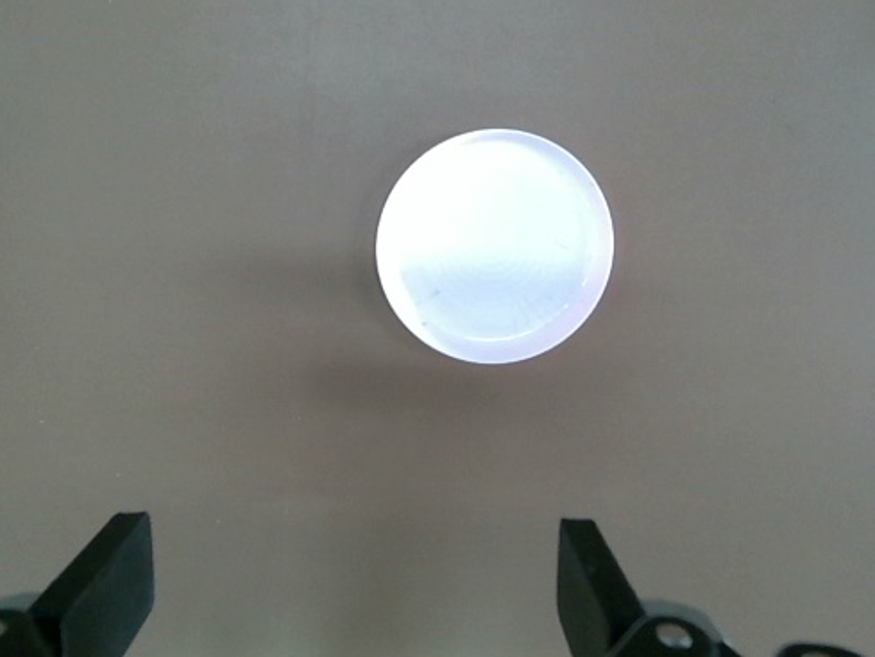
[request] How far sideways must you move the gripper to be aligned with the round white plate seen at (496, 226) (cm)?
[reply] Right by 8.4 centimeters
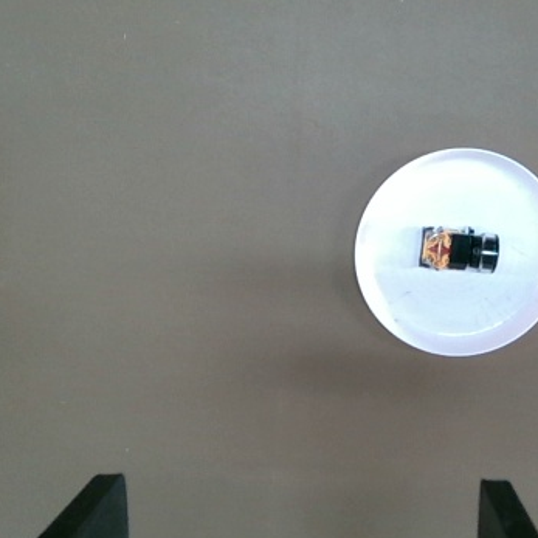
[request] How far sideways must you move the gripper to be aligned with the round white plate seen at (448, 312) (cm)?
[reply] Right by 10.6 centimeters
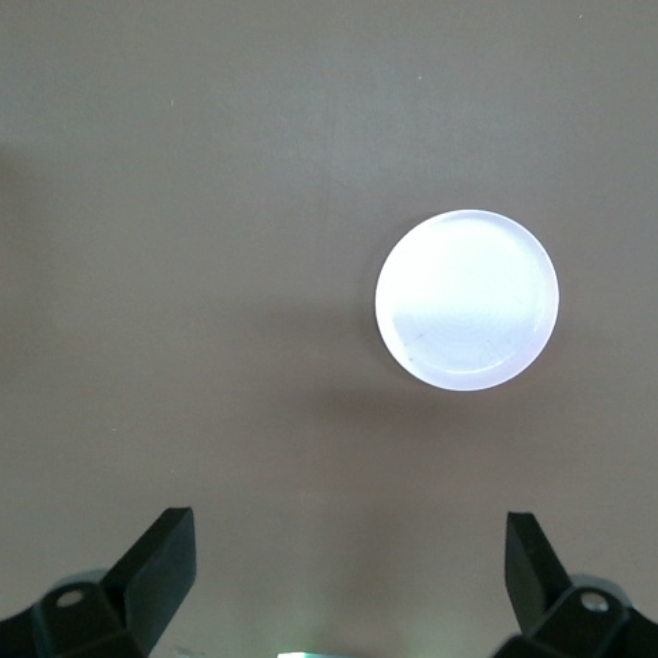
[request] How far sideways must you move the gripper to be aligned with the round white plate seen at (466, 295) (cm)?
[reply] Right by 9.2 centimeters
